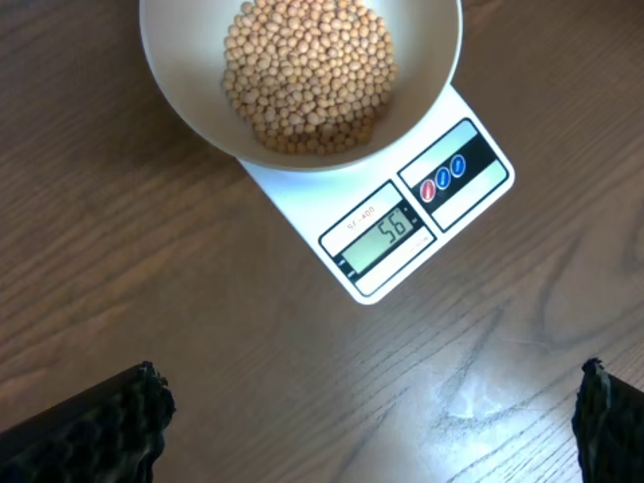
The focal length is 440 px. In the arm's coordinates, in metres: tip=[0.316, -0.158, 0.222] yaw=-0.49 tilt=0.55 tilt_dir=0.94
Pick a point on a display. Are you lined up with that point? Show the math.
Display: pixel (392, 228)
Spot straight below the gripper: (347, 313)
Gap right in the picture ≈ 0.031 m
Gap up in the picture ≈ 0.062 m
Picture right, in the arm's axes = (cos(yaw), sin(yaw)) = (cos(-0.49), sin(-0.49)) = (0.882, -0.471)
Picture up, in the arm's axes = (-sin(yaw), cos(yaw)) = (0.471, 0.882)
Move = gap right * picture right + gap up * picture up = 0.031 * (0.882, -0.471) + 0.062 * (0.471, 0.882) = (0.057, 0.040) m
New position = tip + move = (0.316, -0.158) + (0.057, 0.040) = (0.373, -0.118) m
Distance to move = sqrt(0.057^2 + 0.040^2) = 0.070 m
Lined up (within 0.02 m)? 0.070 >= 0.02, so no
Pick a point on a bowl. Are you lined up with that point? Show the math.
Bowl: pixel (183, 24)
Spot straight below the gripper: (347, 313)
Gap right in the picture ≈ -0.100 m
Gap up in the picture ≈ 0.170 m
Picture right, in the arm's axes = (cos(yaw), sin(yaw)) = (cos(-0.49), sin(-0.49)) = (0.882, -0.471)
Picture up, in the arm's axes = (-sin(yaw), cos(yaw)) = (0.471, 0.882)
Move = gap right * picture right + gap up * picture up = -0.100 * (0.882, -0.471) + 0.170 * (0.471, 0.882) = (-0.008, 0.197) m
New position = tip + move = (0.316, -0.158) + (-0.008, 0.197) = (0.308, 0.039) m
Distance to move = sqrt((-0.008)^2 + 0.197^2) = 0.197 m
Lined up (within 0.02 m)? 0.197 >= 0.02, so no
